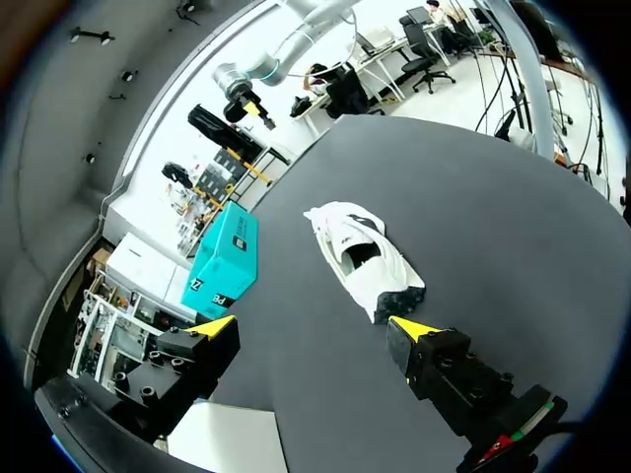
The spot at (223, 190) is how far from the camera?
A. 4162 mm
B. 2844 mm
B

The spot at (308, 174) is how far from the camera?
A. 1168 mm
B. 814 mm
B

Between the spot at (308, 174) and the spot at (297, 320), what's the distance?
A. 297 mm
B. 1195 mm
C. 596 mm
C

